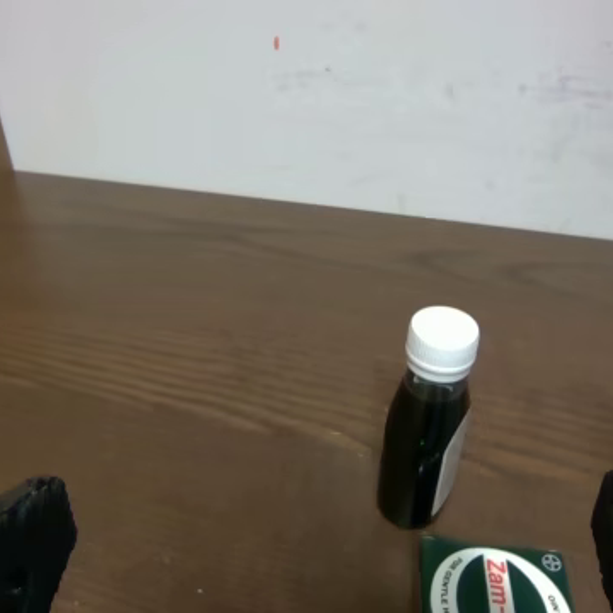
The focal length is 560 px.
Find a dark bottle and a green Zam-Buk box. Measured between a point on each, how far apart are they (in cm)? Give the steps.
Dark bottle: at (431, 401), depth ~ 24.1 cm
Green Zam-Buk box: at (477, 579), depth ~ 22.8 cm
Gap in the image plane ~ 7.4 cm
Depth gap = 24.1 - 22.8 = 1.3 cm
Distance = sqrt(gap in the image plane**2 + depth gap**2) = sqrt(7.4**2 + 1.3**2) = 7.5 cm
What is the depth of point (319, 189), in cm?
62.3
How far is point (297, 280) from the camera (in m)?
0.489
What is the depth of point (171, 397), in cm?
35.7
